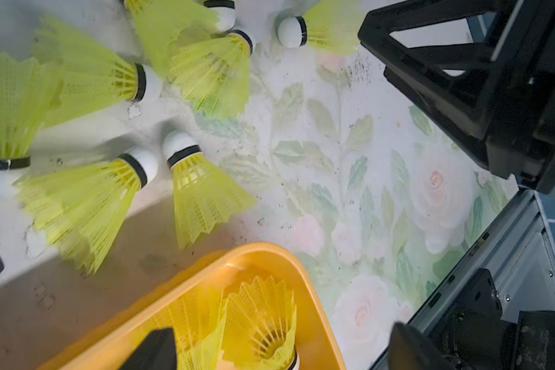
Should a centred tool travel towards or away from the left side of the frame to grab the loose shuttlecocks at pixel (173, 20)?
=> towards
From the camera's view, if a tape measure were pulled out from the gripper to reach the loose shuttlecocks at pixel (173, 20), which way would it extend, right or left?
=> left
